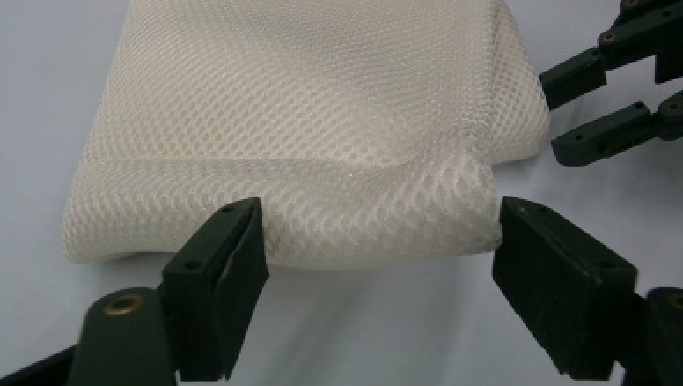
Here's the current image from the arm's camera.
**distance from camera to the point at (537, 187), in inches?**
7.8 inches.

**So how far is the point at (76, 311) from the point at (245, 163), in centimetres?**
9.0 centimetres.

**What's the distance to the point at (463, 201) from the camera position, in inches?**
3.4 inches.

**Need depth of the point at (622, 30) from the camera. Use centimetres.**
19.4 centimetres.

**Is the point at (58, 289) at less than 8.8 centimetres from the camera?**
No.

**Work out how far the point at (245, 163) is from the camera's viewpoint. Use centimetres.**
13.1 centimetres.

